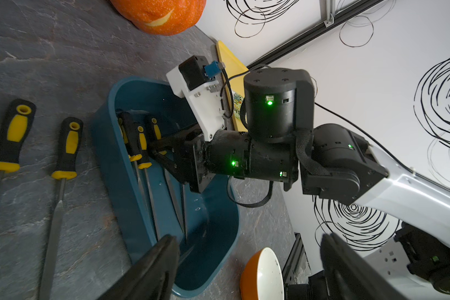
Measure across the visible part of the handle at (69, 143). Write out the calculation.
Physical span ≈ 6.0 cm
Edges: (63, 178), (75, 117)
Span in pixels = √((75 − 63)² + (178 − 117)²) = 62 px
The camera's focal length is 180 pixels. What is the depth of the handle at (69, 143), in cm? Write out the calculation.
Depth = focal length × physical span ÷ span in pixels = 180 × 6.0 ÷ 62 = 17.4 cm
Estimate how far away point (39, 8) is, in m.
0.212
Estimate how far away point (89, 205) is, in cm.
19.5
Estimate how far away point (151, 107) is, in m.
0.293
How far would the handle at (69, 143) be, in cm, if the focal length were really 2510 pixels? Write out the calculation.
Depth = focal length × physical span ÷ span in pixels = 2510 × 6.0 ÷ 62 = 242.9 cm
